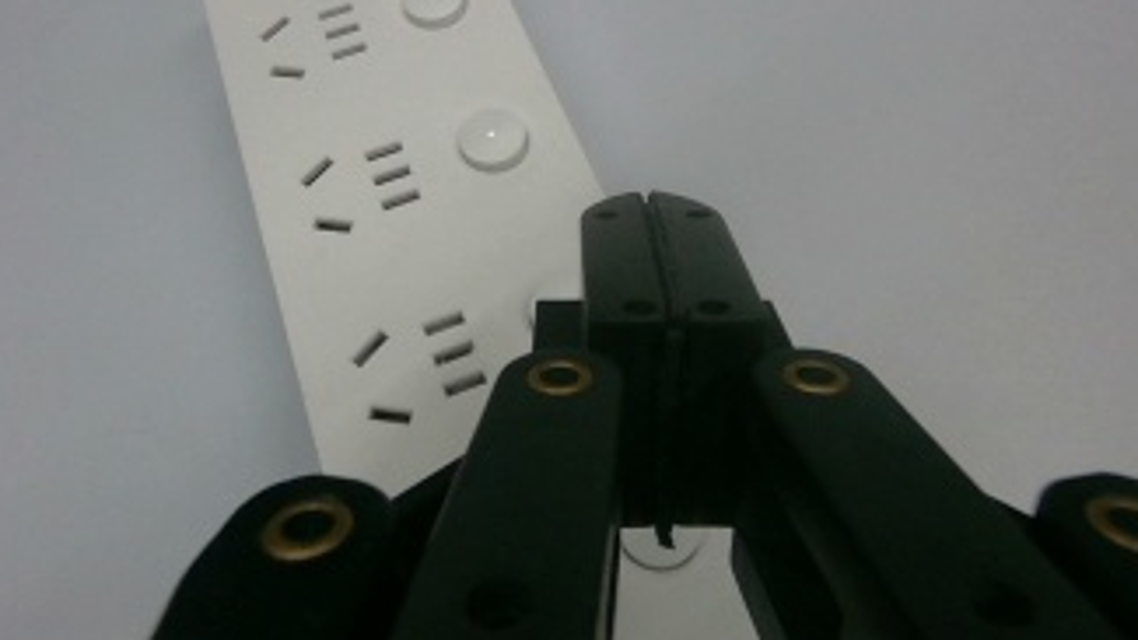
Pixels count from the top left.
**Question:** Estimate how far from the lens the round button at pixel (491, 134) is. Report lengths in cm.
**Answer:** 16.1 cm.

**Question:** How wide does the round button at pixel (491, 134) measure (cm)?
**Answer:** 1.5 cm.

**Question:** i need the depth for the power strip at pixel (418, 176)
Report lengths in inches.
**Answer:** 6.2 in.

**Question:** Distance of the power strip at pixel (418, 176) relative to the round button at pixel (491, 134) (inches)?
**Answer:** 0.7 in.

